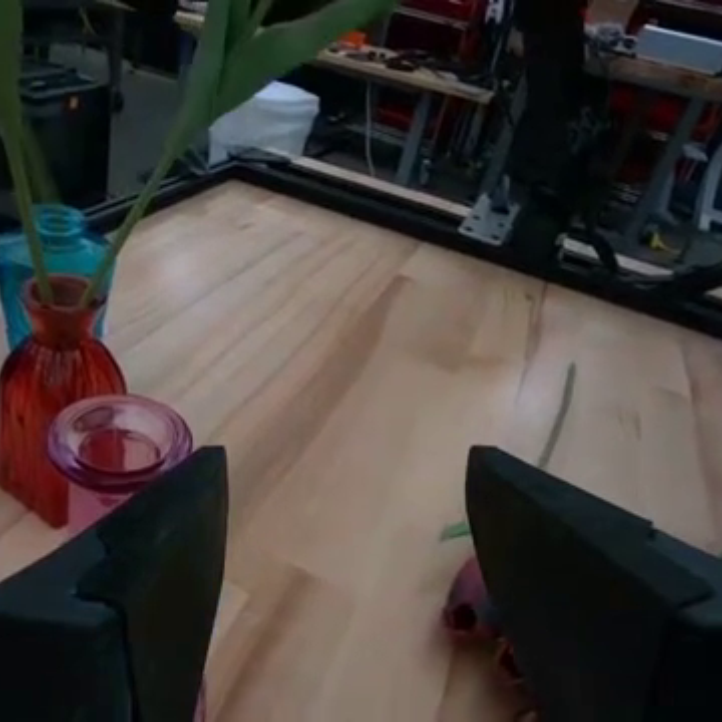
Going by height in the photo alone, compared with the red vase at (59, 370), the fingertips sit lower.
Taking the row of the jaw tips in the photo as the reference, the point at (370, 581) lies below it.
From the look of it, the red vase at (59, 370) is 11.4 in from the camera.
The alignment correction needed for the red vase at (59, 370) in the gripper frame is 4.5 in to the left and 1.8 in down.
